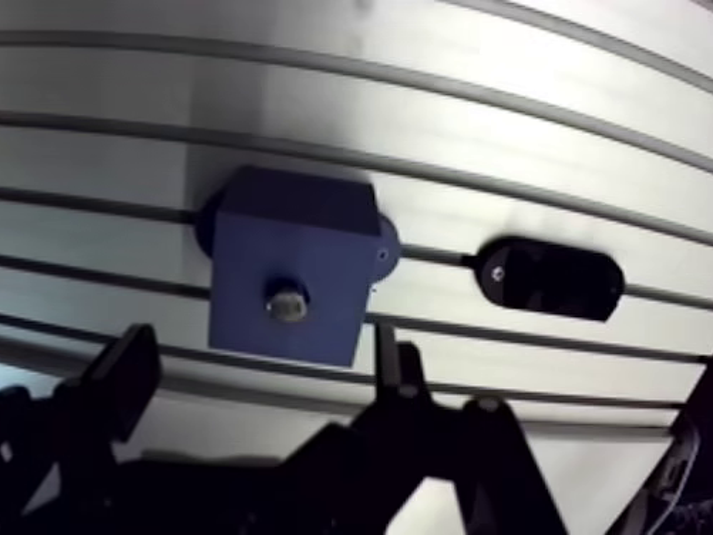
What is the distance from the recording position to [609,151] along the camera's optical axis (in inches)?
11.59

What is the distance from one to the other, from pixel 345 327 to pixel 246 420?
15.1cm

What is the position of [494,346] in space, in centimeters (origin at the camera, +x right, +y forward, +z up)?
(9.3, 35.8, -5.3)

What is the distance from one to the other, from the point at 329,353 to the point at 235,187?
94 mm

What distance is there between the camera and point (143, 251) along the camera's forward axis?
0.32 metres

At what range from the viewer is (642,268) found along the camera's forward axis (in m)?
0.33

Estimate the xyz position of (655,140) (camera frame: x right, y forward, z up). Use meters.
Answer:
(0.187, 0.298, 0.081)

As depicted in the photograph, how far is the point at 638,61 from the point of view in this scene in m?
0.27

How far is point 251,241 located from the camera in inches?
9.43

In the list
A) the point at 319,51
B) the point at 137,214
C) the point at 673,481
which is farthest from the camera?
the point at 673,481

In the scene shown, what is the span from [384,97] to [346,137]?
0.03 meters

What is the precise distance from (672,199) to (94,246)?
36.9 cm

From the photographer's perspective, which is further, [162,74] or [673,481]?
[673,481]

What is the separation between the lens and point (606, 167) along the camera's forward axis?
0.981ft

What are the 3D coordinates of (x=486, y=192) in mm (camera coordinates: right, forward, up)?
(74, 306, 43)

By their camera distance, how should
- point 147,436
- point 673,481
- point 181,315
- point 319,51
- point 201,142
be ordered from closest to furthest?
point 319,51, point 201,142, point 181,315, point 147,436, point 673,481

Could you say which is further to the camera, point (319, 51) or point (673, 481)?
point (673, 481)

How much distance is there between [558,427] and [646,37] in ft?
0.95

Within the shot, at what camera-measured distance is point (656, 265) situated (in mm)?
331

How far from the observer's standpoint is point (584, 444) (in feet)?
1.29

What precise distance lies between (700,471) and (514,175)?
238.2 centimetres

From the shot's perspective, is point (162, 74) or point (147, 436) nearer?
point (162, 74)

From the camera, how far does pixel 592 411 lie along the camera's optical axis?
39.4 centimetres
